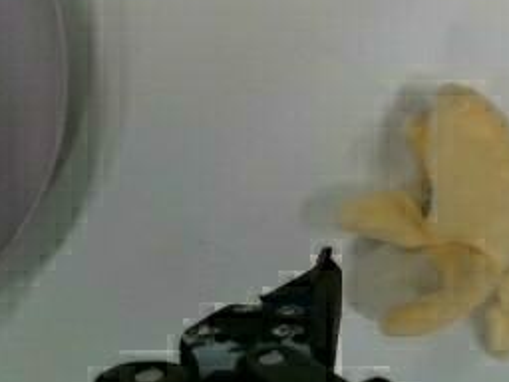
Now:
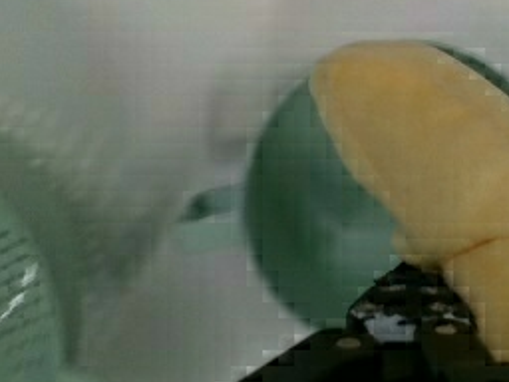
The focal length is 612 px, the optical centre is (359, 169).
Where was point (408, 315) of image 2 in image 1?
on the gripper
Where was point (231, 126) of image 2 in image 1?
out of view
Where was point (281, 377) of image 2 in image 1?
on the gripper
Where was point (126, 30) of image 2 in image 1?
out of view
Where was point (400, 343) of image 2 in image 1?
on the gripper
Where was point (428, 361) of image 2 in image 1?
on the gripper
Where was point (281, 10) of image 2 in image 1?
out of view
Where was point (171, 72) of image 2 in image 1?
out of view
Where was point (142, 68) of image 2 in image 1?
out of view
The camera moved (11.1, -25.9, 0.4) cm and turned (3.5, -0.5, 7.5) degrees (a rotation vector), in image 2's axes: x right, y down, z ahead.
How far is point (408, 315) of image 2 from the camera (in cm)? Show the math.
In image 1: it moves with the camera, so can't triangulate
Depth ≈ 12.1 cm
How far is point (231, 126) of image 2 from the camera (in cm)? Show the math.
In image 1: out of view, so can't triangulate
Depth ≈ 30.3 cm
